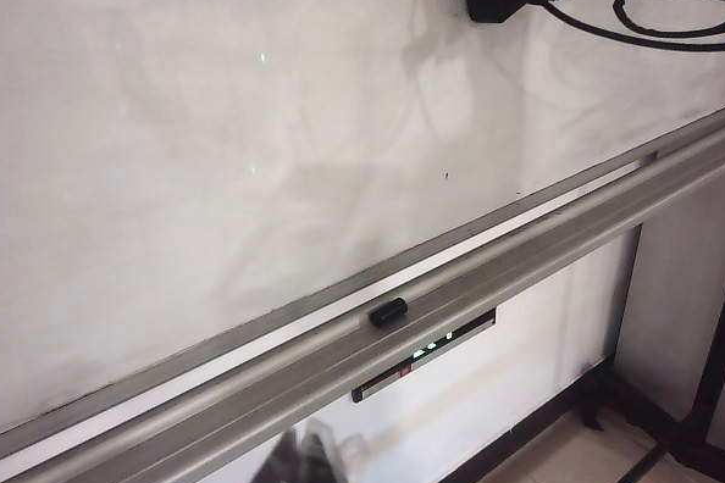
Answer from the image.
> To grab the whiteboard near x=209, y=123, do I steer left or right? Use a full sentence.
To bring the tool in line with the whiteboard near x=209, y=123, nudge it left.
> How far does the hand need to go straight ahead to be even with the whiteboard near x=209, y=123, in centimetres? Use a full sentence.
Along where the gripper points, the separation between its tips and the whiteboard near x=209, y=123 is 26.5 cm.
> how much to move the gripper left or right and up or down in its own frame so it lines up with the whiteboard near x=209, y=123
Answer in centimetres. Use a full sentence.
To line the gripper up with the whiteboard near x=209, y=123 in its own frame, it should move 8.1 cm left and 3.0 cm down.
